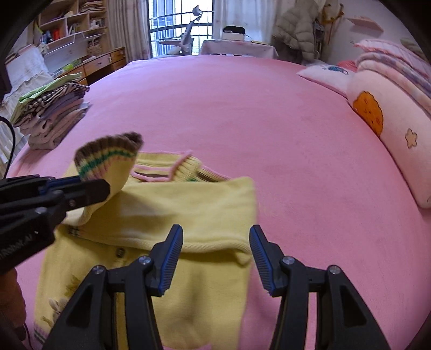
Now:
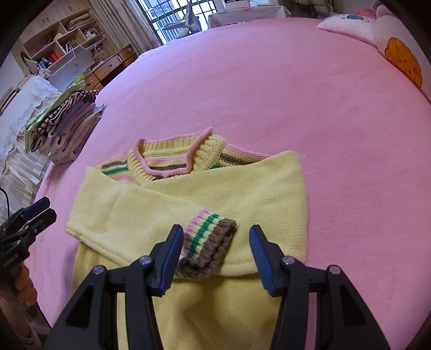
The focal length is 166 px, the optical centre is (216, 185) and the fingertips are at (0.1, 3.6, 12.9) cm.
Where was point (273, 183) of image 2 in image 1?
[233, 197]
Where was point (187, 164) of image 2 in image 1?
[169, 175]
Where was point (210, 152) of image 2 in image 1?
[189, 169]
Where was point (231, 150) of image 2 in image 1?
[205, 170]
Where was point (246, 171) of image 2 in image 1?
[215, 186]
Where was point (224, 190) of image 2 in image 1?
[197, 198]
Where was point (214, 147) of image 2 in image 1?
[193, 165]
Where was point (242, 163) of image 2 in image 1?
[211, 180]
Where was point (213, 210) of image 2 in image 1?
[187, 211]
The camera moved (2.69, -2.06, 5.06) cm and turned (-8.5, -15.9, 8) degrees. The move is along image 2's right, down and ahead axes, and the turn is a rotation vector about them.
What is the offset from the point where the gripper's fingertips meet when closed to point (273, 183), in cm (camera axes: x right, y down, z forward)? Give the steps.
In image 1: (233, 197)
Lens distortion: small
With the camera's turn undone = (233, 197) rotated by (8.5, 15.9, -8) degrees = (282, 166)
Disparity in y = 166 − 183 = -17 px
Pixels from centre = 166 − 185 = -19 px
Depth = (focal length × move down − pixels from centre × move ahead) ÷ disparity = (166 × (-2.06) − (-19) × 5.06) ÷ (-17) = (-341.96 − (-96.14)) ÷ (-17) = -245.82 ÷ (-17) = 14.5 cm
Right of the camera ≈ 5.2 cm
Down from the camera ≈ -0.2 cm
Offset = (right, down, depth) − fingertips = (5.2, -0.2, 14.5) − (0.1, 3.6, 12.9) = (5.1, -3.8, 1.6) cm
Would the fingertips close on that exact spot? no
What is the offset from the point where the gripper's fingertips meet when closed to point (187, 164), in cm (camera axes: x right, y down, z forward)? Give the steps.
In image 1: (169, 175)
Lens distortion: small
With the camera's turn undone = (169, 175) rotated by (8.5, 15.9, -8) degrees = (213, 154)
Disparity in x = 213 − 187 = 26 px
Pixels from centre = 213 − 216 = -3 px
Depth = (focal length × move right − pixels from centre × move ahead) ÷ disparity = (166 × 2.69 − (-3) × 5.06) ÷ 26 = (446.54 − (-15.18)) ÷ 26 = 461.72 ÷ 26 = 17.8 cm
Right of the camera ≈ -3.2 cm
Down from the camera ≈ -2.4 cm
Offset = (right, down, depth) − fingertips = (-3.2, -2.4, 17.8) − (0.1, 3.6, 12.9) = (-3.3, -6.0, 4.9) cm
Would the fingertips close on that exact spot? no
